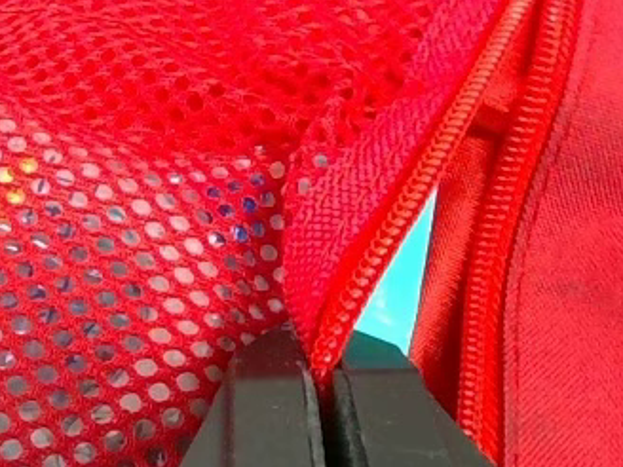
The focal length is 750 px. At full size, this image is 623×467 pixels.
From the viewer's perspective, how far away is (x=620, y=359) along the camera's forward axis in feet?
0.345

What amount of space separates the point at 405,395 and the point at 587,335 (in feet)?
0.145

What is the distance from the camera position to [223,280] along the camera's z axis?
0.336 ft

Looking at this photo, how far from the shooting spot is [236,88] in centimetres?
11.8

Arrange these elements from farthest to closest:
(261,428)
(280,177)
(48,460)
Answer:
(280,177)
(48,460)
(261,428)

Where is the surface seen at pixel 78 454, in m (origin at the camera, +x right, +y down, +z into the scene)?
(-0.029, 0.027, 0.088)

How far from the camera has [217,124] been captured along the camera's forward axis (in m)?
0.115

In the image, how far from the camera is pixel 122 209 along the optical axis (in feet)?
0.348

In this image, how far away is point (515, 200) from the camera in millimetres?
114

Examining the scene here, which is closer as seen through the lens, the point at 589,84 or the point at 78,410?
the point at 78,410

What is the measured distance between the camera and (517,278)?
10.8 centimetres

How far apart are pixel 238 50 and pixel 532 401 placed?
70 millimetres

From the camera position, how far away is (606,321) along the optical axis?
10.8 centimetres

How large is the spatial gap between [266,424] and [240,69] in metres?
0.069

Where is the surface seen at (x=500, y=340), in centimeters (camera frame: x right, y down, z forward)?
(2.6, 1.5, 10.3)

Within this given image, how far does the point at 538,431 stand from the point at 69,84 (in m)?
0.087

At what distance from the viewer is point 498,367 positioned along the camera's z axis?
0.333 ft

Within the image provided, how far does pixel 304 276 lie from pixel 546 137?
48mm

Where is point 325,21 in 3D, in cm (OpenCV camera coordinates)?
(0.2, -3.4, 12.5)

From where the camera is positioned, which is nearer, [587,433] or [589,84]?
[587,433]

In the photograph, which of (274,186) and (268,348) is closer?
(268,348)

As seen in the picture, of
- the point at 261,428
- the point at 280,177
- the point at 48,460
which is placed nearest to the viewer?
the point at 261,428

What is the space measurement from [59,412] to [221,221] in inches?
1.36
